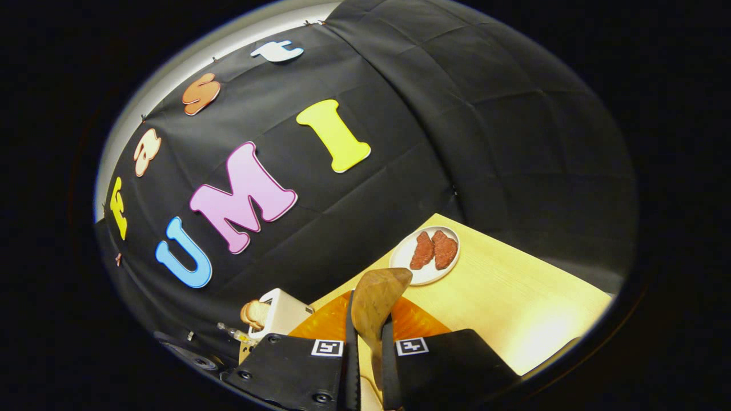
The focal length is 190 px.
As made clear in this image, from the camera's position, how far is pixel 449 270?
389mm

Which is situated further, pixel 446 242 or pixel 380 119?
pixel 380 119

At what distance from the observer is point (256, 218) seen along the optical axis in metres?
0.55

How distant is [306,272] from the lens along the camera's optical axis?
0.65 metres

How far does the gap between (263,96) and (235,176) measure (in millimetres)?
377

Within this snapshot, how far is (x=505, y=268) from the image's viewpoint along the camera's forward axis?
291mm

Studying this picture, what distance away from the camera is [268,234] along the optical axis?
0.58 meters

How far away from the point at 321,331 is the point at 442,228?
1.567 ft

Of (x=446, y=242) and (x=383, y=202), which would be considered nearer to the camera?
(x=446, y=242)

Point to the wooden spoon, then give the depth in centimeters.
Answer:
[374, 299], 8.9 centimeters

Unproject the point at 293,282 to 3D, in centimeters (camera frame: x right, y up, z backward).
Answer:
(-29.1, -32.4, -63.3)

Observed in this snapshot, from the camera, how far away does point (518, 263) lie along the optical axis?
275mm

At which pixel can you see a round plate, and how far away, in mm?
[428, 254], 453 mm

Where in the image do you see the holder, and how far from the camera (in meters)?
(281, 311), 0.401 meters

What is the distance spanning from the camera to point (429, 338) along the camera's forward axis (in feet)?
0.20

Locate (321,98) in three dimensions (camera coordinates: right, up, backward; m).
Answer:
(-0.176, 0.496, -0.577)

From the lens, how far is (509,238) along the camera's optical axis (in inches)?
29.30

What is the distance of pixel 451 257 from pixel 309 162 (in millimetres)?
554

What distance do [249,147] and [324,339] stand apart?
2.208 feet

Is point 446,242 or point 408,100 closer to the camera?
point 446,242
